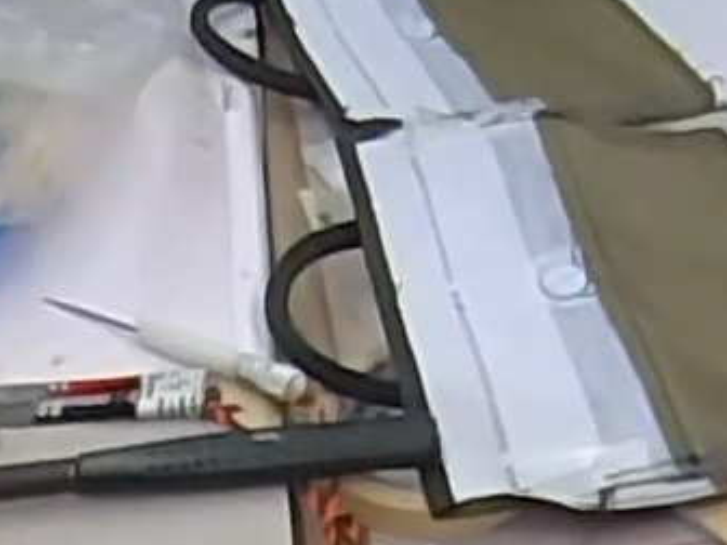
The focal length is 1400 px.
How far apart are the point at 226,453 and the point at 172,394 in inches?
1.95

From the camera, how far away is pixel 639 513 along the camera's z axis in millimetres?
521

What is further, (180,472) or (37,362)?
(37,362)

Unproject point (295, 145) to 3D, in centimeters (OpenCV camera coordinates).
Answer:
(-3.4, -6.5, 73.3)

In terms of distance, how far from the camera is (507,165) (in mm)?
651

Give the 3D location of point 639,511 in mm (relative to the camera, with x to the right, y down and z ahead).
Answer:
(103, 90, 521)

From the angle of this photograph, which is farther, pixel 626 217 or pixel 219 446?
pixel 626 217

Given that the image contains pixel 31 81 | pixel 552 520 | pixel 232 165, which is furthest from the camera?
pixel 232 165

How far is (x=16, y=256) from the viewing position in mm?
622

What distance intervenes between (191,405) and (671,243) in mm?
221

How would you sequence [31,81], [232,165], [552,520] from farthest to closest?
[232,165], [31,81], [552,520]

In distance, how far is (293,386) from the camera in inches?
21.92

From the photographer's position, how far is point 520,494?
1.719 ft

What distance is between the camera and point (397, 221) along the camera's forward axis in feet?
2.081

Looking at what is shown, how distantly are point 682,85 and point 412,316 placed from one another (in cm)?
25.8

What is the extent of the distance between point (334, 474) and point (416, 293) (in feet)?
0.328

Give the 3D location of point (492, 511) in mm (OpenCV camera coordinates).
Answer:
(48, 89, 523)

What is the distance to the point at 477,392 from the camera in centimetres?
55.4

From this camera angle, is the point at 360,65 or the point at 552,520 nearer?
the point at 552,520

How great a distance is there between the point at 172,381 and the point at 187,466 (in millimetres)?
50

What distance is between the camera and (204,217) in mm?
655

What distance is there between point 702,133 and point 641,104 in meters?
0.039

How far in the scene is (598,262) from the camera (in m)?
0.596
